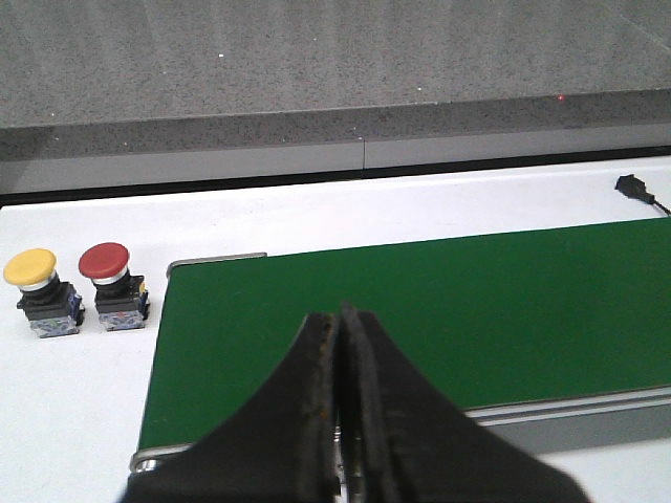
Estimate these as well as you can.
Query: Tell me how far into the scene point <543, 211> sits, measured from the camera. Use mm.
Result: 553mm
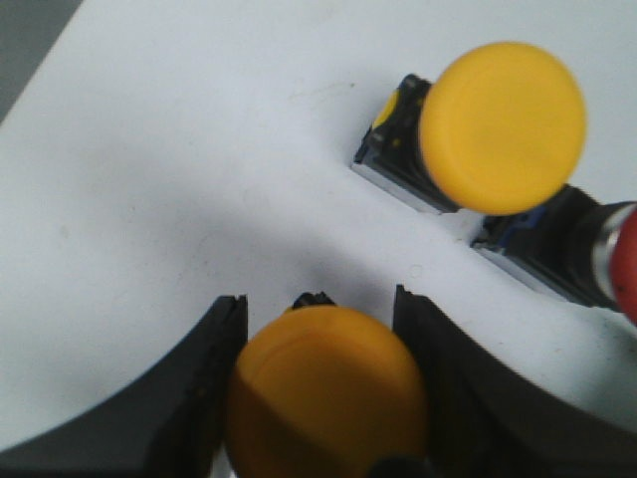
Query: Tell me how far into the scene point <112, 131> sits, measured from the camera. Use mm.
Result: 169mm
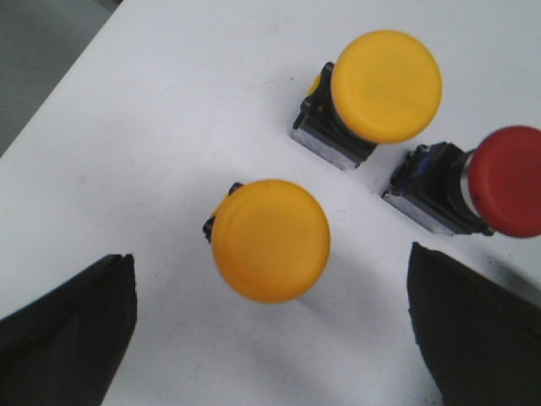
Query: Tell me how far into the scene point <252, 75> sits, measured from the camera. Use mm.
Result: 212mm
